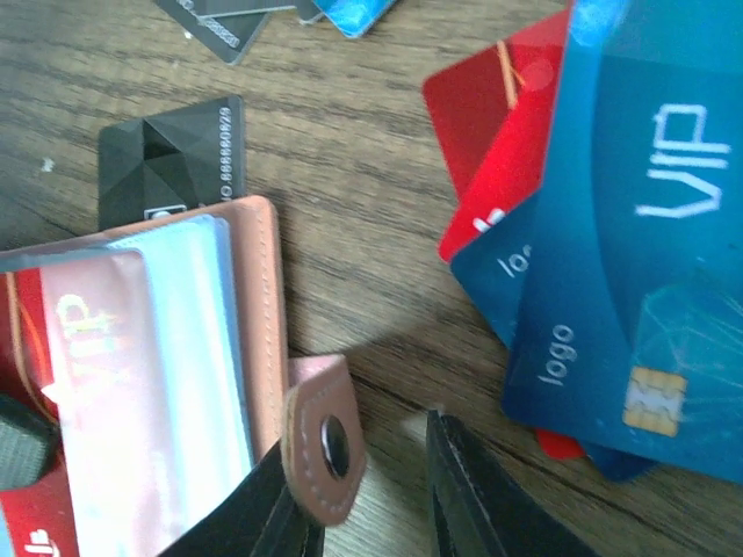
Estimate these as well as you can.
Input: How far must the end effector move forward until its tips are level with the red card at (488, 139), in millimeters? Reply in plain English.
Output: Along the gripper's pointing direction, the red card at (488, 139) lies ahead of the fingertips by 28 mm.
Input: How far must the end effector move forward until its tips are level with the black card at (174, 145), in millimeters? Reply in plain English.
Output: Along the gripper's pointing direction, the black card at (174, 145) lies ahead of the fingertips by 59 mm.
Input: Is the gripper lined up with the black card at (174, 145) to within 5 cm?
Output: No.
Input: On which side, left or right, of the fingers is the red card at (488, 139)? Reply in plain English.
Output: In the photo, the red card at (488, 139) is found to the right of the gripper.
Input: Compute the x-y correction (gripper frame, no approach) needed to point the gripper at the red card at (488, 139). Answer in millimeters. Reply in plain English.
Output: The in-plane displacement from the gripper axis to the red card at (488, 139) amounts to 23 mm right and 58 mm up.
